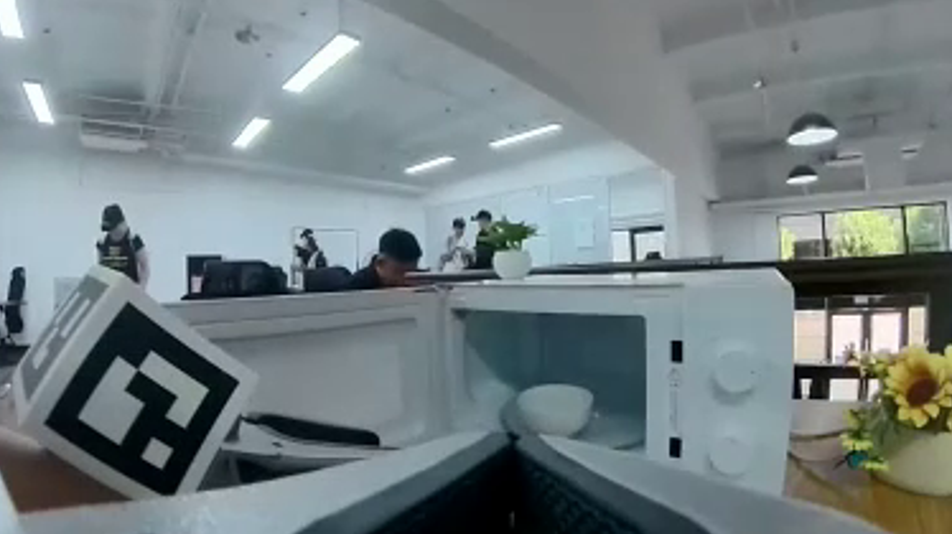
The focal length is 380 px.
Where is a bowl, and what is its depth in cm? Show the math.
Position in the image: (553, 408)
Opposite edges: (520, 410), (591, 410)
Apparent size = 591 - 520 = 71 px
Physical size ≈ 9.4 cm
Depth = focal length * physical size / apparent size = 380 * 9.4 / 71 = 50.3 cm
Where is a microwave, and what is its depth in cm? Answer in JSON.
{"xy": [683, 359], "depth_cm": 36.3}
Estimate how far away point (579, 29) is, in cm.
252.7
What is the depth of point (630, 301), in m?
0.40
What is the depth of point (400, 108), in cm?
528.0
